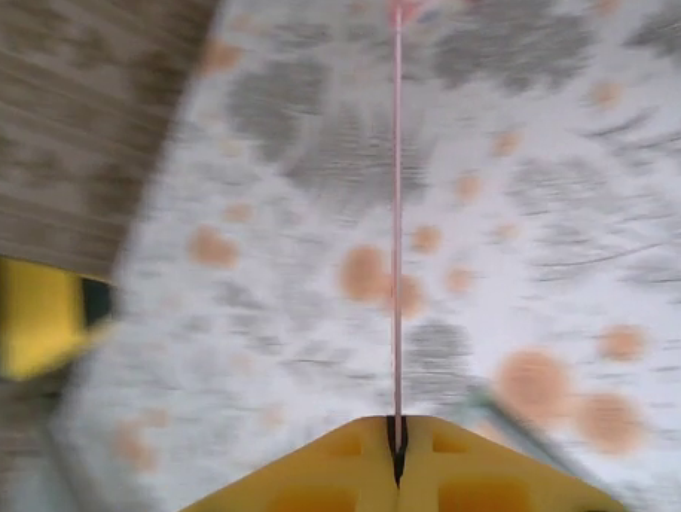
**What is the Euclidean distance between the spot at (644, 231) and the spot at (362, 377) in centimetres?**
19.7 centimeters

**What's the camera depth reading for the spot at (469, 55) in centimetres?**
Somewhere near 37.4 centimeters.

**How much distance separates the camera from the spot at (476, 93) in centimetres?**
36.3 centimeters, roughly.

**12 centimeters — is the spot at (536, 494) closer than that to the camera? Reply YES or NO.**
YES.

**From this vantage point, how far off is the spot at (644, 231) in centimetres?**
Around 27.1 centimeters.

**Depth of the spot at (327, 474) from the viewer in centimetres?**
I'd say 7.4 centimeters.

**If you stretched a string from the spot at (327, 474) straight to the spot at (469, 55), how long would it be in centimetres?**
Close to 35.1 centimeters.

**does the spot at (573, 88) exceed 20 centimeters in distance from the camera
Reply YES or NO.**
YES.

